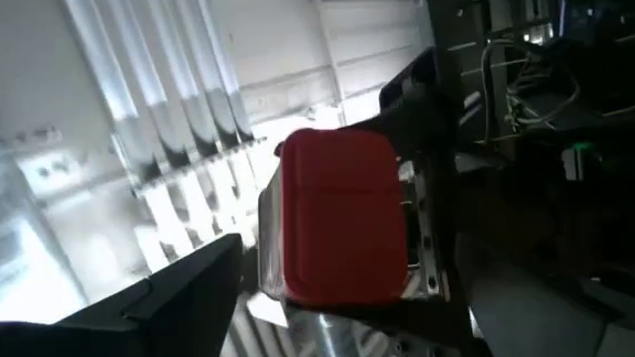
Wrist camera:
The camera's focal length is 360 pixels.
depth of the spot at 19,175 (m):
1.4
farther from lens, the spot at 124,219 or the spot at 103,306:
spot at 124,219
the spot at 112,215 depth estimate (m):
1.6
